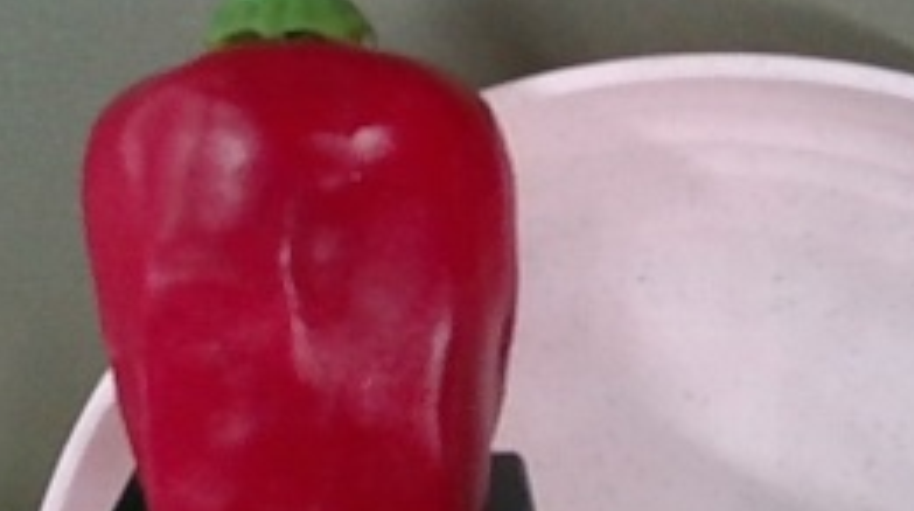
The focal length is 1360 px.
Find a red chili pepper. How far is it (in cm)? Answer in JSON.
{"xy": [302, 201], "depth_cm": 11.1}
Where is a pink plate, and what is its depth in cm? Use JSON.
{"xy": [891, 369], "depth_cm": 18.1}
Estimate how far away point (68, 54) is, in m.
0.21
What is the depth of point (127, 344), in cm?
11.7
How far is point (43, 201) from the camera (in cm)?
21.0
